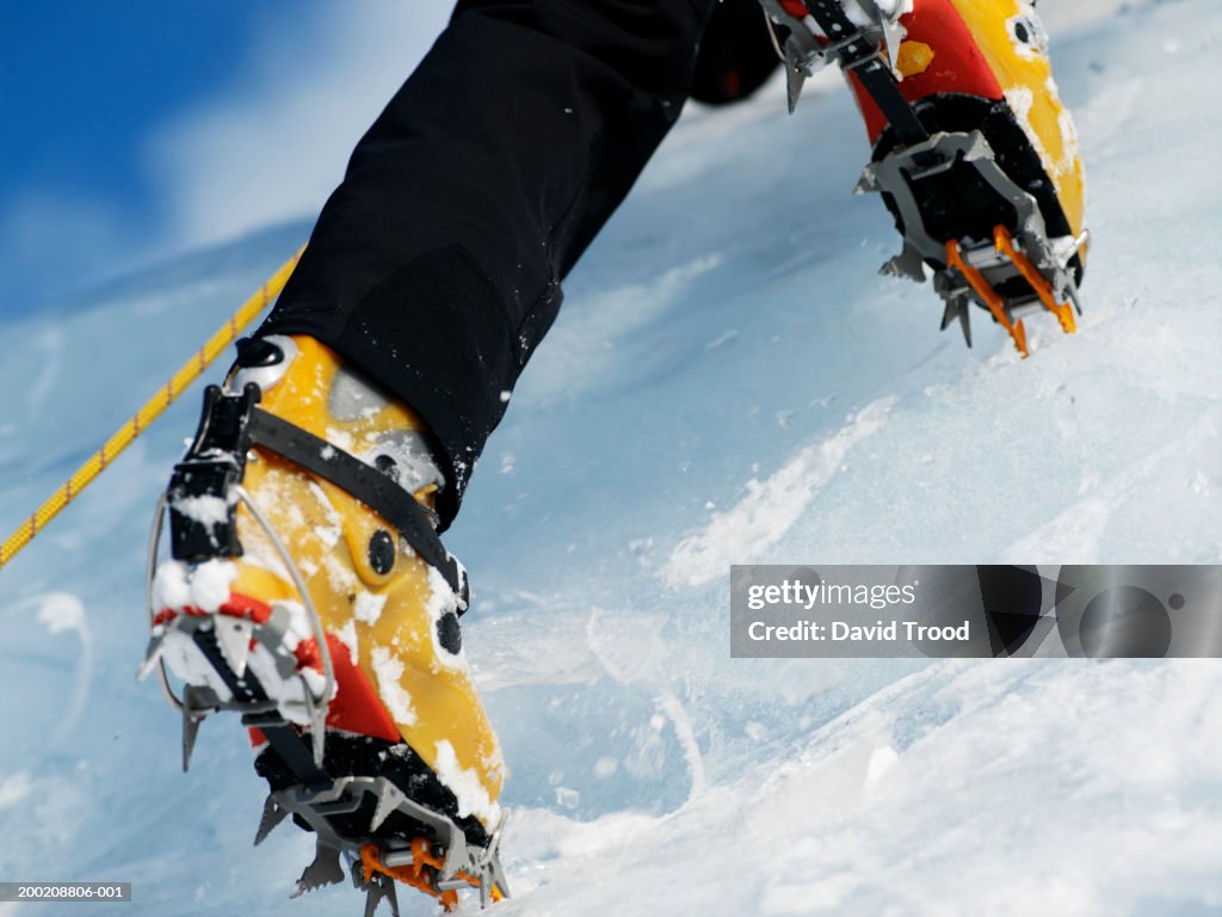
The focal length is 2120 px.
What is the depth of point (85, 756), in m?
1.191
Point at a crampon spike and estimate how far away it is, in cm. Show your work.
Pixel: (986, 296)
Endpoints: (946, 244), (1029, 355)
Size in pixels = sqrt((1029 - 946)^2 + (355 - 244)^2) = 139 px
Physical size ≈ 7.2 cm
Distance = focal length * physical size / size in pixels = 2120 * 7.2 / 139 = 109.8 cm
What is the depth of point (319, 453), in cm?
83.8
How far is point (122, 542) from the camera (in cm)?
141.2
